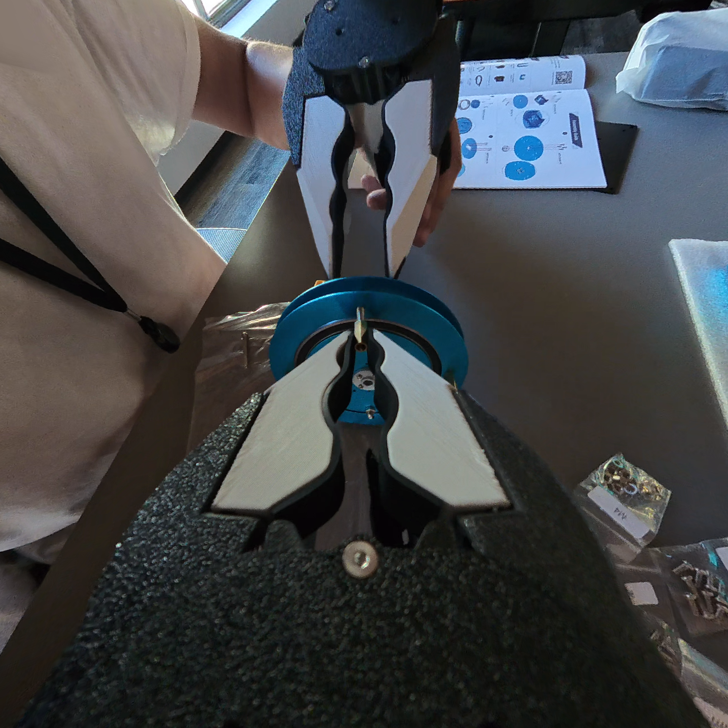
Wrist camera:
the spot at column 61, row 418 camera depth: 24.3 centimeters
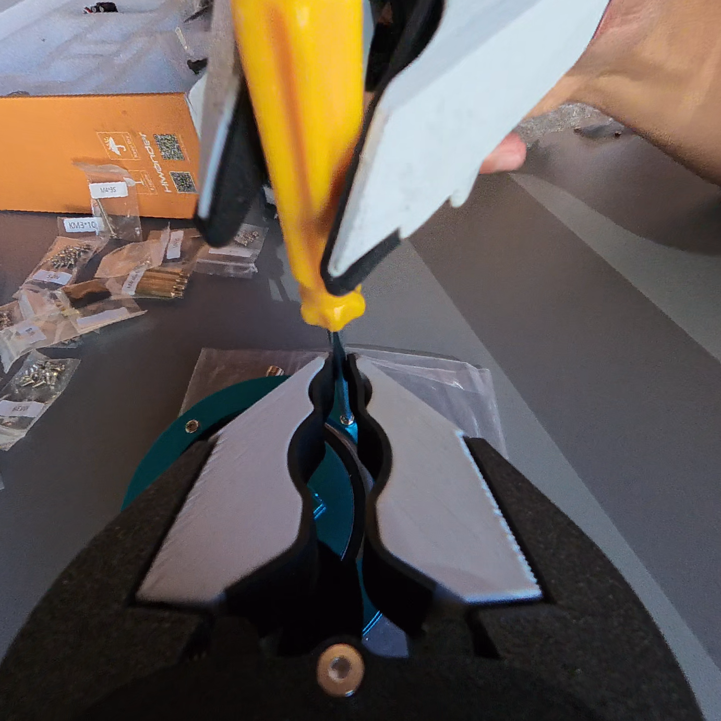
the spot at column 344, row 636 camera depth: 13.1 centimeters
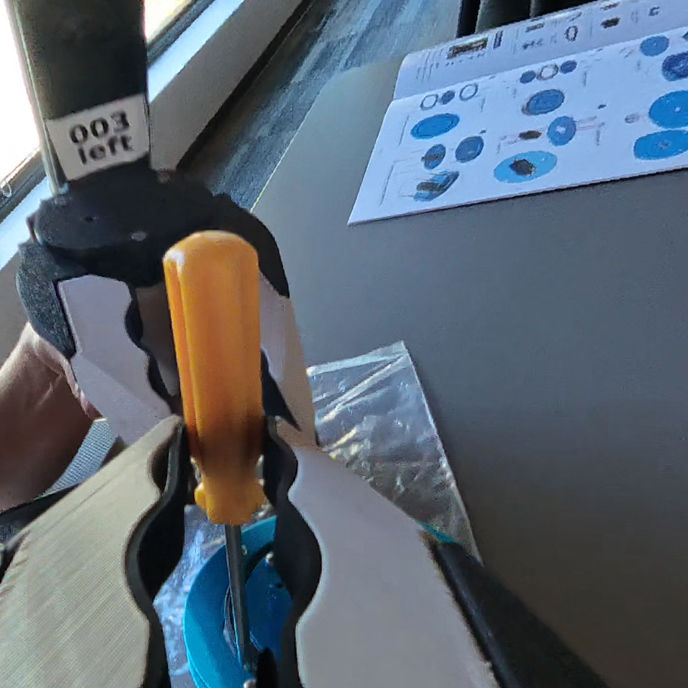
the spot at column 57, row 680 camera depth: 6.0 centimeters
